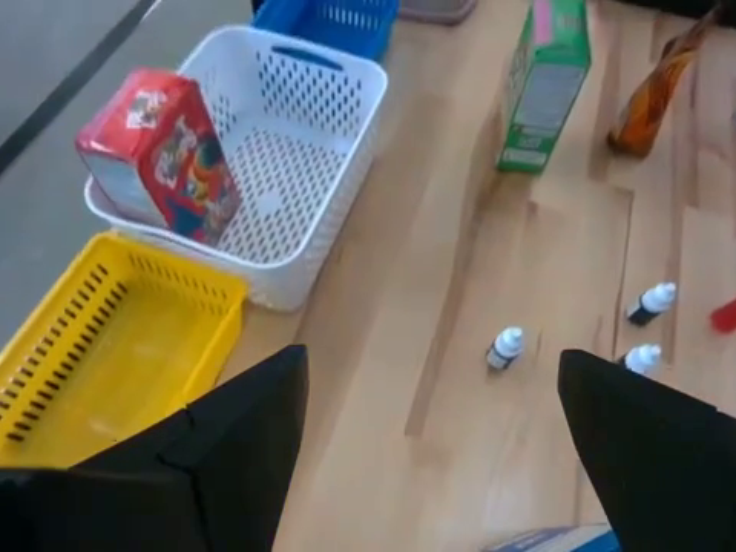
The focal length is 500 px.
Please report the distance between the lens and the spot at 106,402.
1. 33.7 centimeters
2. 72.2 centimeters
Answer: 1
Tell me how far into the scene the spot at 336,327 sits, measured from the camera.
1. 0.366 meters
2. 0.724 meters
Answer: 1
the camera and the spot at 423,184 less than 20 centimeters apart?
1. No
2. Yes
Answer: 1
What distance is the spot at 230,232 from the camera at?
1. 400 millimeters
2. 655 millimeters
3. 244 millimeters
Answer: 1
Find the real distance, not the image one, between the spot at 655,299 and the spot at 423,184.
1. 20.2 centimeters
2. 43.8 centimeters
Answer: 1
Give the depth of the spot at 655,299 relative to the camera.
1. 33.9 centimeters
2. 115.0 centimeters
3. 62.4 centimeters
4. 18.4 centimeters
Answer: 1
